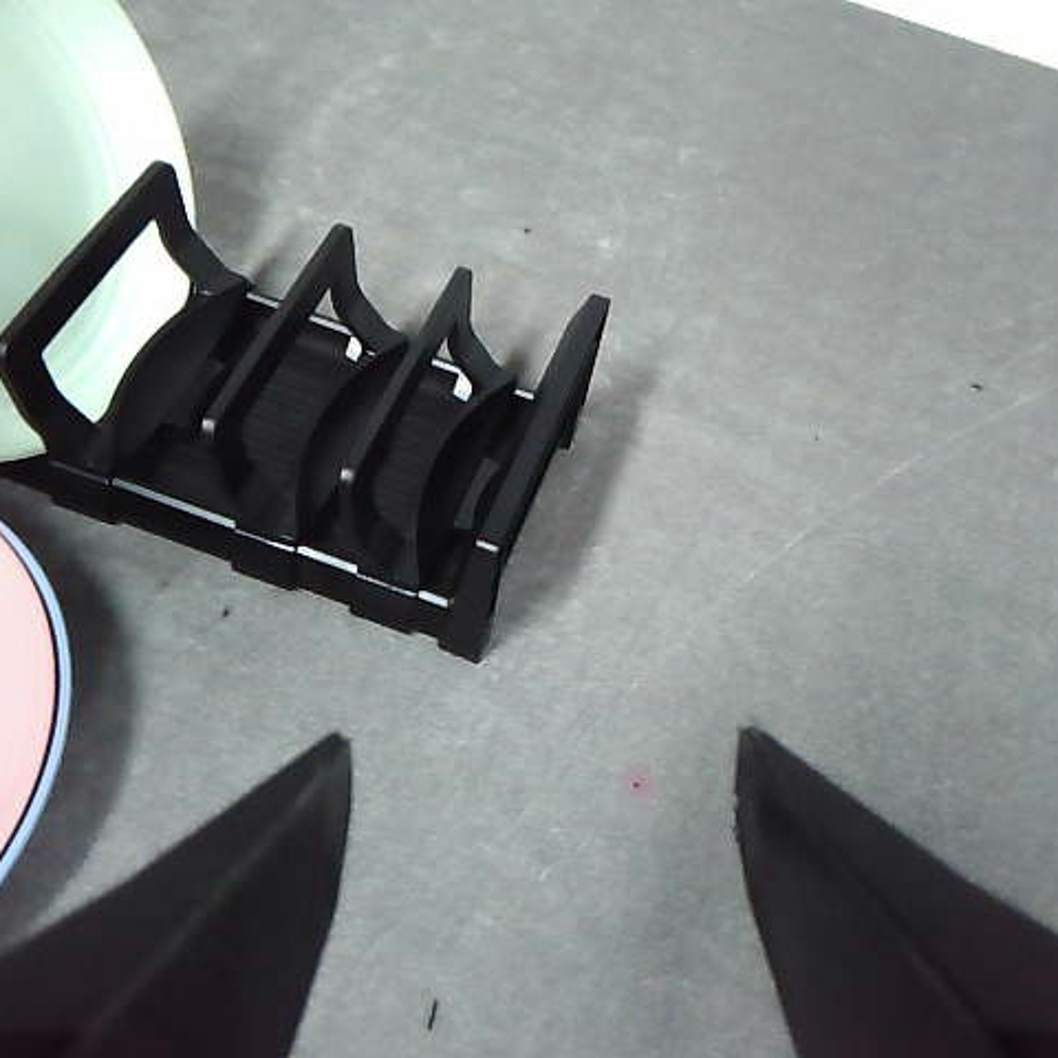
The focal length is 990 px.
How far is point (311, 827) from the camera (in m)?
0.103
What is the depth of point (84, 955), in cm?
7.5
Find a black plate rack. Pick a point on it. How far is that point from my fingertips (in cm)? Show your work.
Where the fingertips would meet: pixel (550, 764), depth ≈ 12.3 cm
Black plate rack: pixel (360, 461), depth ≈ 31.0 cm
Ahead = object depth - fingertip depth = 31.0 - 12.3 = 18.7 cm
Right of the fingertips ≈ -5.8 cm
Down from the fingertips ≈ -5.0 cm
Straight-line distance = sqrt(ahead^2 + right^2 + down^2) = sqrt(18.7^2 + (-5.8)^2 + (-5.0)^2) = 20.2 cm
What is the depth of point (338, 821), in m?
0.113
